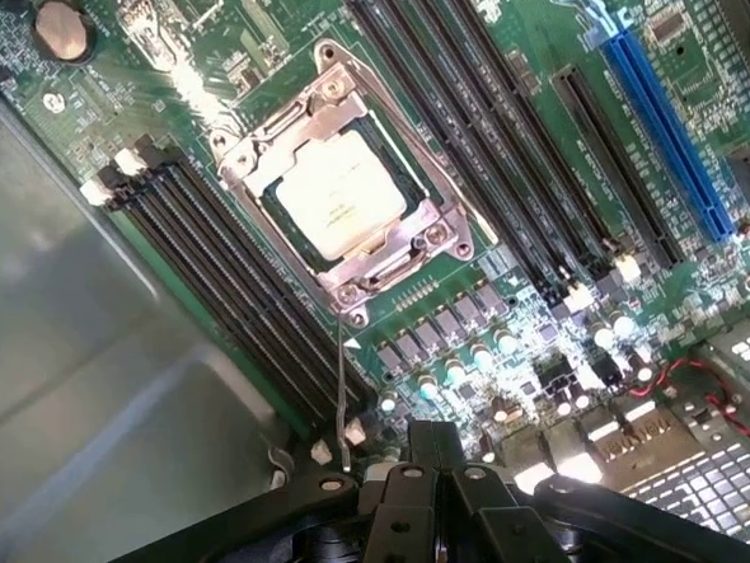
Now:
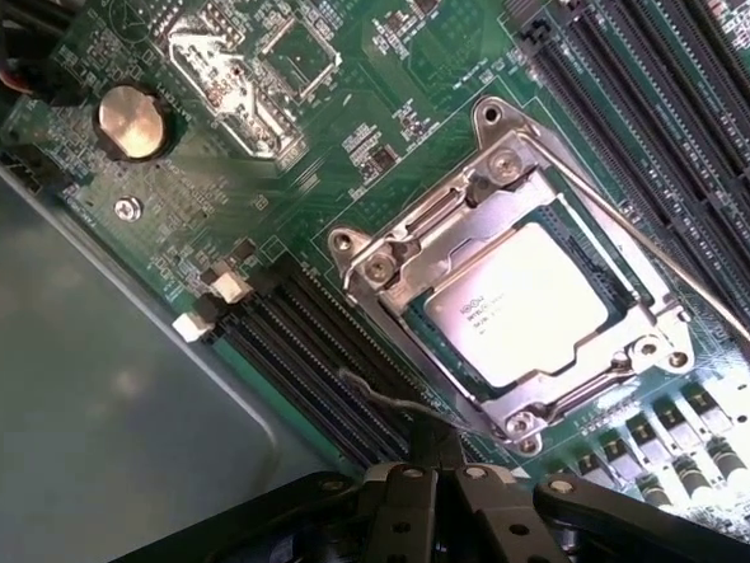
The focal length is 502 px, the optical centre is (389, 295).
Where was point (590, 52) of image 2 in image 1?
[390, 13]
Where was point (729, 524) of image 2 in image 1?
[508, 391]
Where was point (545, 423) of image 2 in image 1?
[367, 295]
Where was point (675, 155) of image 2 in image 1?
[449, 91]
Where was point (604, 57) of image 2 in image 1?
[400, 17]
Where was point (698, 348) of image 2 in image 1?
[477, 241]
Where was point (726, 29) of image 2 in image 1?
[480, 7]
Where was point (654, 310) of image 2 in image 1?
[443, 208]
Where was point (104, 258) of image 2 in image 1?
[31, 140]
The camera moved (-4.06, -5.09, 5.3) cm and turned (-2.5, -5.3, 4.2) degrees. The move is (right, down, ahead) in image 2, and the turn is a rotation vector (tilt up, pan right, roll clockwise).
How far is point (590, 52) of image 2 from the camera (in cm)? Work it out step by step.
In image 1: (390, 13)
Lens distortion: small
With the camera's turn undone = (390, 13) rotated by (2.5, 5.3, -4.2) degrees = (415, -18)
Shift in x = 415 - 590 = -175 px
Pixels from centre = 415 - 389 = 26 px
Depth = (focal length · move right - pixels from centre · move ahead) / shift = (502 · (-4.06) - 26 · 5.3) / (-175) = (-2038.12 - 137.8) / (-175) = -2175.92 / (-175) = 12.4 cm
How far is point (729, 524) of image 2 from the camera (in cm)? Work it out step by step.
In image 1: (508, 391)
Lens distortion: small
With the camera's turn undone = (508, 391) rotated by (2.5, 5.3, -4.2) degrees = (563, 360)
Shift in x = 563 - 729 = -166 px
Pixels from centre = 563 - 389 = 174 px
Depth = (focal length · move right - pixels from centre · move ahead) / shift = (502 · (-4.06) - 174 · 5.3) / (-166) = (-2038.12 - 922.2) / (-166) = -2960.32 / (-166) = 17.8 cm
